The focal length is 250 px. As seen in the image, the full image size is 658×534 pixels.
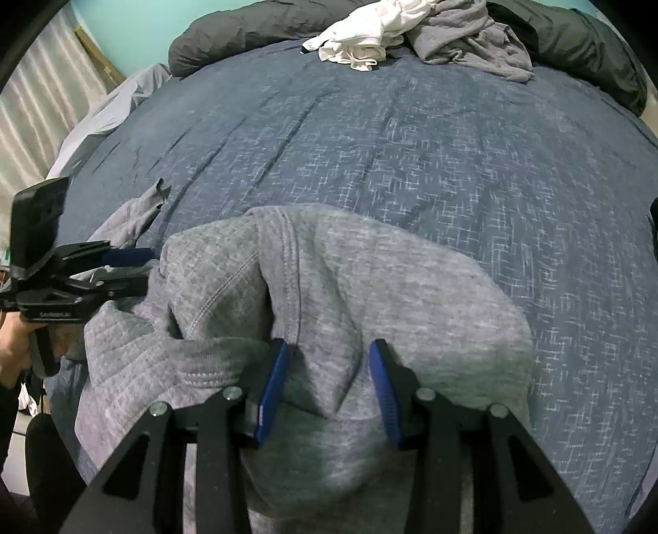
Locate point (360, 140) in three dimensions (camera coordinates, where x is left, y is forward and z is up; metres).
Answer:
(-0.033, 0.232, 0.148)

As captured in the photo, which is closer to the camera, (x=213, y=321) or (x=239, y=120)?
(x=213, y=321)

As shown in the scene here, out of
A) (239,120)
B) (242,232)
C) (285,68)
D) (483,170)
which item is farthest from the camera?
(285,68)

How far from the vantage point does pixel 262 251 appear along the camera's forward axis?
0.416 ft

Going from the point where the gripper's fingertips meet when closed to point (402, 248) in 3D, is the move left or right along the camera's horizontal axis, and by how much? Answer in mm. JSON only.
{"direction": "right", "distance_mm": 38}

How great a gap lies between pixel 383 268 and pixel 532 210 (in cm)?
16.2

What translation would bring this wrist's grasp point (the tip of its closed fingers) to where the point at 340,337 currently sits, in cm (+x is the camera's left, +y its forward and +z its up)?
(-0.4, -1.4, 1.1)

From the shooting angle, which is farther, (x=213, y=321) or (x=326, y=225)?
(x=326, y=225)

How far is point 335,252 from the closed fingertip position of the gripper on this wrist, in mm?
52

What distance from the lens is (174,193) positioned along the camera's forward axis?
0.272 m

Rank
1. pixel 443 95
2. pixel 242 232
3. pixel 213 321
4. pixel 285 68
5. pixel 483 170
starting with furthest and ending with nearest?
pixel 285 68, pixel 443 95, pixel 483 170, pixel 242 232, pixel 213 321

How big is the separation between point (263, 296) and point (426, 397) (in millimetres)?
92

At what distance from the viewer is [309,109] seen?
28.5 cm

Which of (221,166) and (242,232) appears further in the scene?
(221,166)

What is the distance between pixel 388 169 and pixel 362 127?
0.083m

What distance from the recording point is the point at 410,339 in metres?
0.112

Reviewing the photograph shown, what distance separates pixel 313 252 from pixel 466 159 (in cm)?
18.5

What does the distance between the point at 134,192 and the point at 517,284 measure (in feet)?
1.706

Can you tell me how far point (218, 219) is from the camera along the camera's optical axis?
0.747 ft

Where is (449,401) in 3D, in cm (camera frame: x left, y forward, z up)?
(-4.0, 6.9, -3.9)

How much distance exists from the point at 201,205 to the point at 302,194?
12.2 centimetres

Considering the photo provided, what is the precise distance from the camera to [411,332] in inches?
4.45

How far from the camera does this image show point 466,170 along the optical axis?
0.621ft

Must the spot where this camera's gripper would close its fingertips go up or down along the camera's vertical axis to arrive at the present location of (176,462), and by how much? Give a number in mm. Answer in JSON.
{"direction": "down", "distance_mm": 18}

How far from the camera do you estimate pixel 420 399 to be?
0.234 feet

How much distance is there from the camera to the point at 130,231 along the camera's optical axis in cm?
26.3

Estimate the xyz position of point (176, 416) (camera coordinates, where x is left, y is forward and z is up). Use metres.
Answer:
(0.051, 0.065, -0.045)
